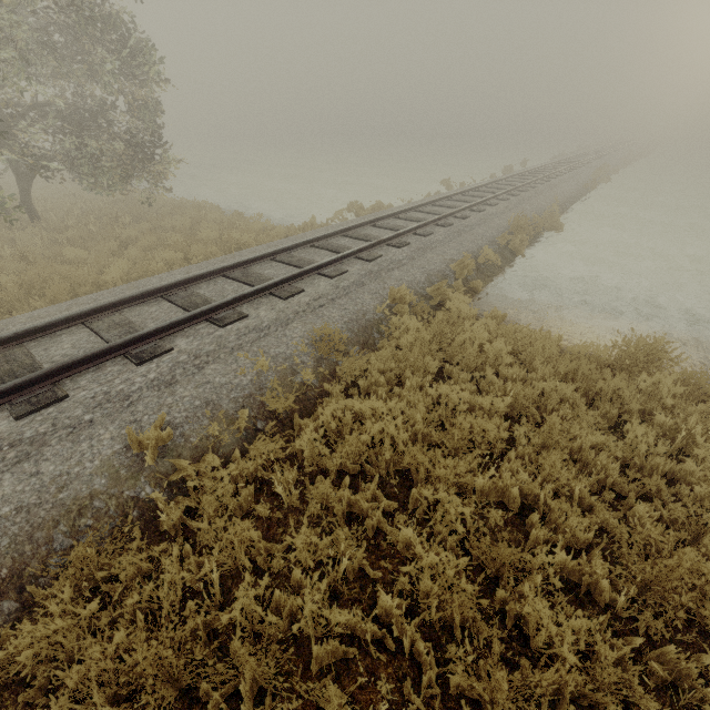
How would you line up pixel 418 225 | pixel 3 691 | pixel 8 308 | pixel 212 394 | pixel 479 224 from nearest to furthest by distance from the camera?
1. pixel 3 691
2. pixel 212 394
3. pixel 8 308
4. pixel 418 225
5. pixel 479 224

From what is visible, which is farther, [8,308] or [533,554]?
[8,308]

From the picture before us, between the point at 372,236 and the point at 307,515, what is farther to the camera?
the point at 372,236

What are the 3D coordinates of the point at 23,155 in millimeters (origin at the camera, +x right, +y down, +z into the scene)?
(-9292, -5587, 9961)

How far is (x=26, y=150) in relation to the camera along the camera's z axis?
409 inches

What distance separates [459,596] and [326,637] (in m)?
1.18

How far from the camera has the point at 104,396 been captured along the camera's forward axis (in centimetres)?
457

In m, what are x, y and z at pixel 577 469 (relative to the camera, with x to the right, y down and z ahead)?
(2.77, 1.43, 4.43)

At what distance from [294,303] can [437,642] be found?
18.0 feet

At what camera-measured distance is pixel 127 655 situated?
249 centimetres

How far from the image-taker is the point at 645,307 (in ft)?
28.0

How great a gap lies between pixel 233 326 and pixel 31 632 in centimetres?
426

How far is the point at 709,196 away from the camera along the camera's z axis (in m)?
23.1

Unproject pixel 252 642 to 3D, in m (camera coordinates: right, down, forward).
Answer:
(-0.85, 2.39, 2.95)

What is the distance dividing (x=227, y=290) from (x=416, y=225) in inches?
245

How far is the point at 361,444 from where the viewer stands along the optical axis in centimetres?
427

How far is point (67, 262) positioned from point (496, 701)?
13.0m

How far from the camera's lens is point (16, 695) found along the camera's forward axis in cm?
270

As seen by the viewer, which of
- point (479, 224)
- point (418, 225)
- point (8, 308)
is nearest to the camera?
point (8, 308)

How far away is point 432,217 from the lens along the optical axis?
1259 cm

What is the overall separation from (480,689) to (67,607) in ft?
10.6

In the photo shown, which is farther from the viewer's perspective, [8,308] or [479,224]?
[479,224]

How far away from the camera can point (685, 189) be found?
83.9ft
